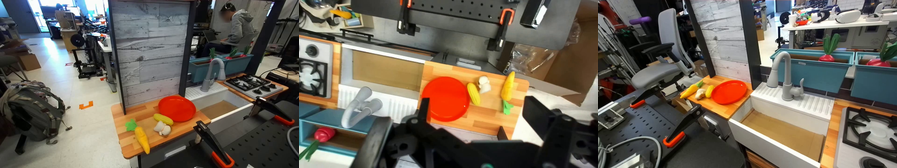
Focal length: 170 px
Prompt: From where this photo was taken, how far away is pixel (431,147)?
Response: 9.3 centimeters

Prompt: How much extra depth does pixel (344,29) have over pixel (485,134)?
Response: 46.4 centimeters

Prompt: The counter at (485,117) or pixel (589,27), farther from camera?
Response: Pixel (589,27)

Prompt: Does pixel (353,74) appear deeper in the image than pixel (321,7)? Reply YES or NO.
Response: NO

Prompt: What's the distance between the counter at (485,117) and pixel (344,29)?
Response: 108.6 centimeters

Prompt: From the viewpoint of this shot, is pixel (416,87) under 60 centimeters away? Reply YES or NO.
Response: NO

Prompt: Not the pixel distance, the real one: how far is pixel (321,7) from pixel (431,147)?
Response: 152.2 centimeters

